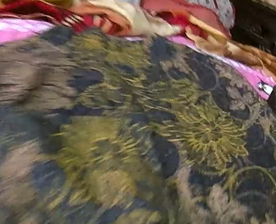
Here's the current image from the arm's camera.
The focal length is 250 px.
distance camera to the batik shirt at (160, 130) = 22.5 centimeters
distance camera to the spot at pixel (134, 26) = 37.1 centimeters
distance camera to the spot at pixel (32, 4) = 31.9 centimeters
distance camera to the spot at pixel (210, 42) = 49.6 centimeters
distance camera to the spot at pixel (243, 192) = 19.8 centimeters
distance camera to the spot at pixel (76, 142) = 18.6 centimeters
